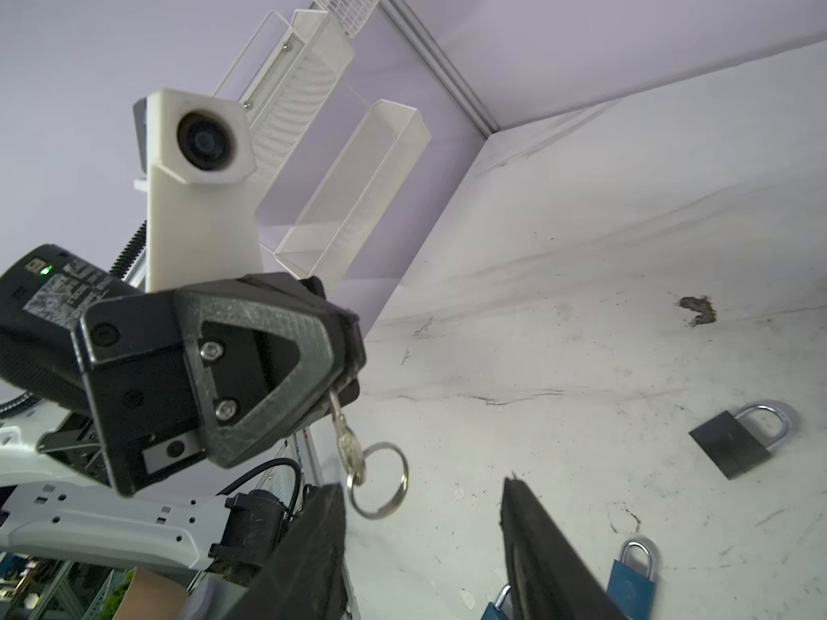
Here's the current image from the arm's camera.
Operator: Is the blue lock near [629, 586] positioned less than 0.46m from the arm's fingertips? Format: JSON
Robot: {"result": true}
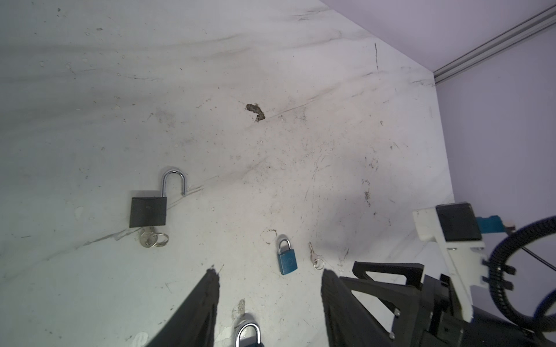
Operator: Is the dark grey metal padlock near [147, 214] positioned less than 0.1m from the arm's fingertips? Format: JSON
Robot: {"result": false}
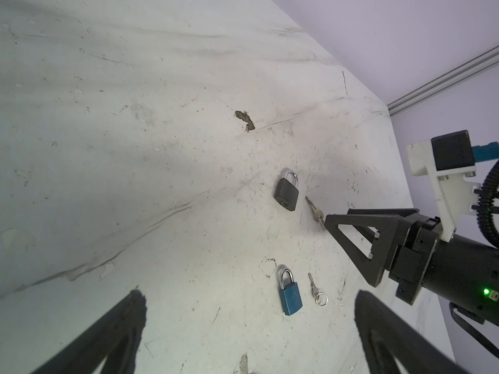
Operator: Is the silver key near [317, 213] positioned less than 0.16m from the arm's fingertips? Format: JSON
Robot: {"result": false}
